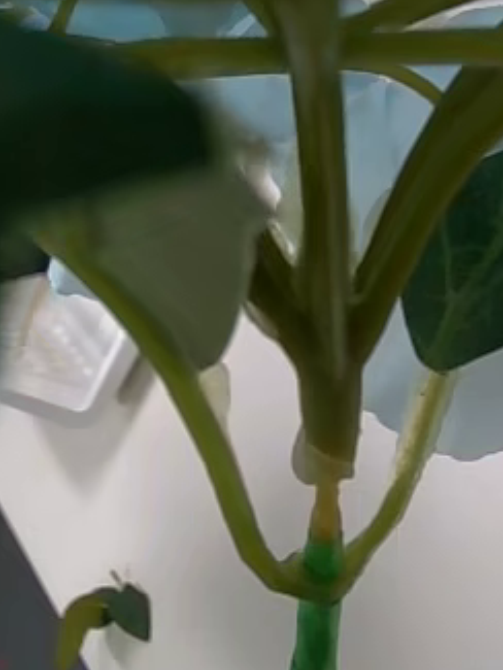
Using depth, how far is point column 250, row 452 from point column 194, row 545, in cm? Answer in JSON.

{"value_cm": 8.8}

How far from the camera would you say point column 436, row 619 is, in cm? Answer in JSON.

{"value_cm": 44.1}

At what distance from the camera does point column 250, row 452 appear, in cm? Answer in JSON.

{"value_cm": 60.8}

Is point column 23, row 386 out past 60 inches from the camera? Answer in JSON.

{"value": false}

